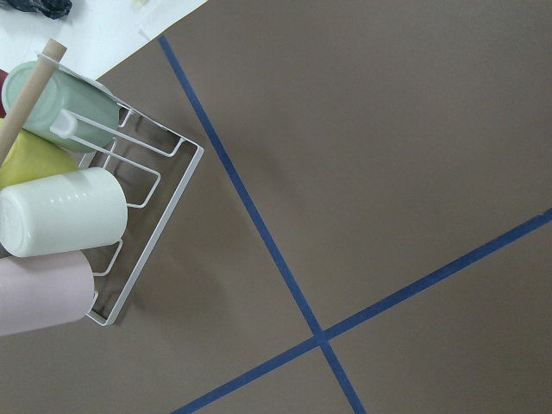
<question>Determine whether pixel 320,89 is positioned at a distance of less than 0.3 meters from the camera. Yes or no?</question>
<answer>no</answer>
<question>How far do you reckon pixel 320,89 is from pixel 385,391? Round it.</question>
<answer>0.31 meters</answer>
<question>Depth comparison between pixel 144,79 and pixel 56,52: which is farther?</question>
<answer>pixel 144,79</answer>
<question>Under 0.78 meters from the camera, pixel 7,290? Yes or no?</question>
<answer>yes</answer>
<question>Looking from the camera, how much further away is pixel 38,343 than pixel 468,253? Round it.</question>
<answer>0.10 meters</answer>
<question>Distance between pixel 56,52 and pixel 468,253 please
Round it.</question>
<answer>0.39 meters</answer>
